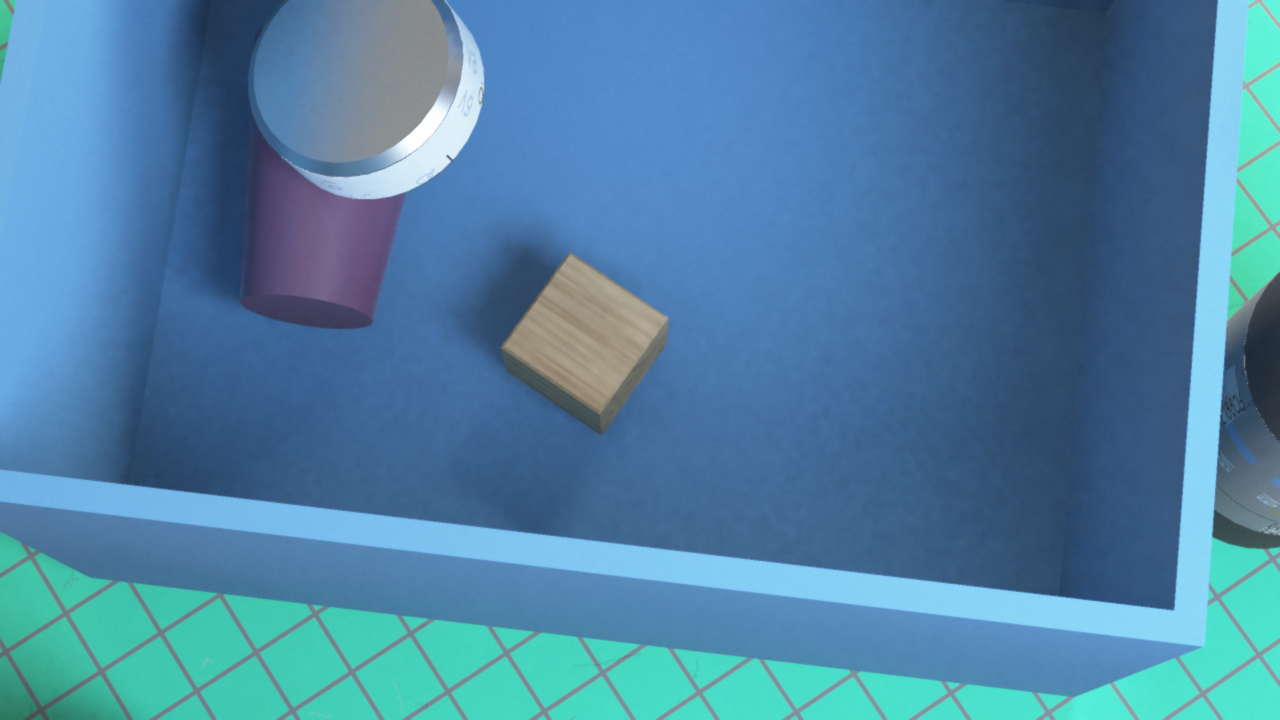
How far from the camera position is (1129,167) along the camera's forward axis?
34.55 inches

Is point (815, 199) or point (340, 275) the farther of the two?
point (815, 199)

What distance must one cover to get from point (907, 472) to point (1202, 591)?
0.238 meters

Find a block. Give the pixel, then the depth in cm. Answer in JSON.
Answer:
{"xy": [585, 343], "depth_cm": 89.8}

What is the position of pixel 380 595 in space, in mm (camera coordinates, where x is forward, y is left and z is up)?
(857, 97, -88)

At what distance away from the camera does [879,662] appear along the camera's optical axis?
0.875 metres

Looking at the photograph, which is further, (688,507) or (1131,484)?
(688,507)

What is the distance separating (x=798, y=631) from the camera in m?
0.802

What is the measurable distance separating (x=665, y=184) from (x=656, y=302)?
2.01 inches

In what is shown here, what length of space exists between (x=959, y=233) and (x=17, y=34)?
40.0cm

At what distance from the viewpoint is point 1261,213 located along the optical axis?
3.153 ft

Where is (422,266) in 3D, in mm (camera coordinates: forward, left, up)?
(954, 91, 39)

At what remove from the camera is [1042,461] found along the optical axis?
93.6cm

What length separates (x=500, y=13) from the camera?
978 millimetres

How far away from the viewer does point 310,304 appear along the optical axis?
89.7 centimetres

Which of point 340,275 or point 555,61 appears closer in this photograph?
point 340,275

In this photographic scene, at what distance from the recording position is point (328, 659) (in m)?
0.922

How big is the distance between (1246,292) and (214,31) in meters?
0.449
